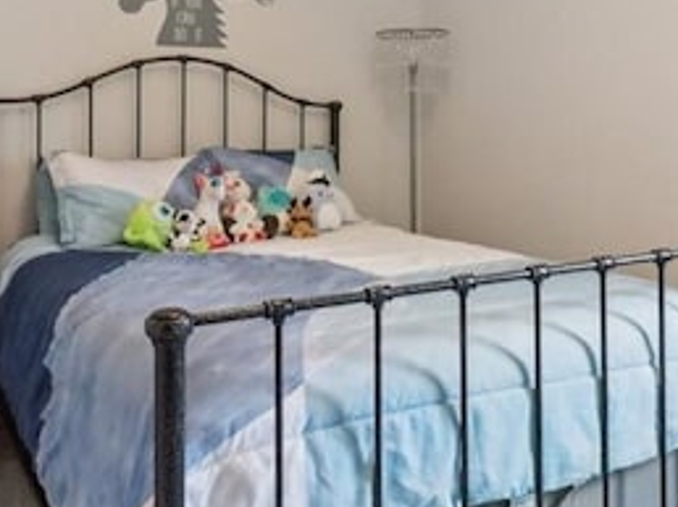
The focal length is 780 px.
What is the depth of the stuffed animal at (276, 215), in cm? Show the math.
Edges: (270, 185), (271, 239)
Physical size ~ 20.8 cm
Size in pixels = sqrt((271 - 270)**2 + (239 - 185)**2) = 54 px
Distance = focal length * physical size / size in pixels = 780 * 20.8 / 54 = 300.4 cm
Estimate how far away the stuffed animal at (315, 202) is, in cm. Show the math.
Edges: (317, 172), (317, 232)
Physical size ~ 24.2 cm
Size in pixels = 232 - 172 = 60 px
Distance = focal length * physical size / size in pixels = 780 * 24.2 / 60 = 314.6 cm
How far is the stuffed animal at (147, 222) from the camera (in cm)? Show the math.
Edges: (121, 231), (173, 231)
Physical size ~ 17.9 cm
Size in pixels = 173 - 121 = 52 px
Distance = focal length * physical size / size in pixels = 780 * 17.9 / 52 = 268.5 cm
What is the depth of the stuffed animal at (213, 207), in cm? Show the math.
Edges: (208, 174), (213, 249)
Physical size ~ 27.7 cm
Size in pixels = sqrt((213 - 208)**2 + (249 - 174)**2) = 75 px
Distance = focal length * physical size / size in pixels = 780 * 27.7 / 75 = 288.1 cm
